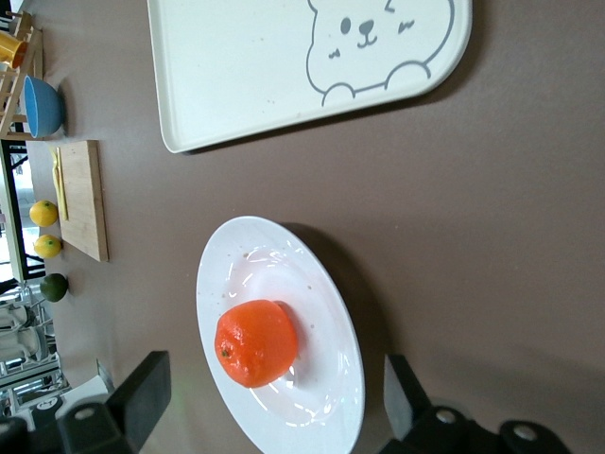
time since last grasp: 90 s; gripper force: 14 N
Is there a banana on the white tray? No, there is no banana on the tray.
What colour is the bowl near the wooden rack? Blue
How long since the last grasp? 90 s
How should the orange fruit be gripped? Close the jaws gently around its sides so it isn't squashed or rolled away.
What's the depth of point [332, 54] in this frame (cm)? No need to be exact. Answer in JSON. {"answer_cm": 27}
